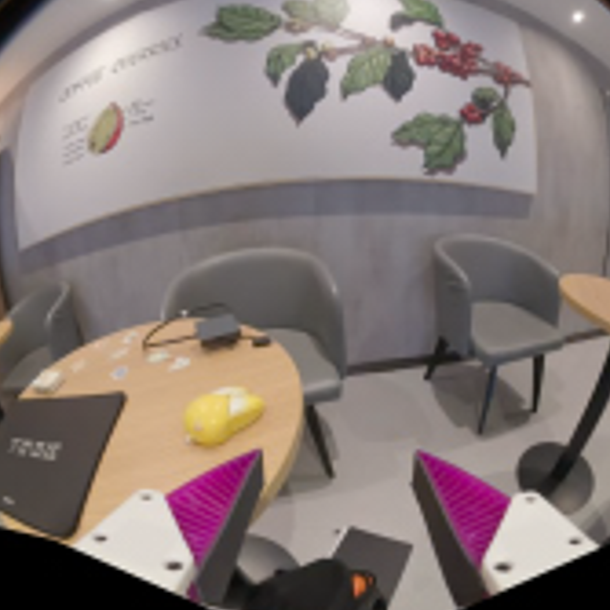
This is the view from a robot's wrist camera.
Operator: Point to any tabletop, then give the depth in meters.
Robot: (140, 410), 0.4 m
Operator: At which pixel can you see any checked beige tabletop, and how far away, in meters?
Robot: I'd need a view that shows the checked beige tabletop, and this one doesn't.
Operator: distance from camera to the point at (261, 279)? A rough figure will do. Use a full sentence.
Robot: The distance from the camera to the point at (261, 279) is 1.3 m.
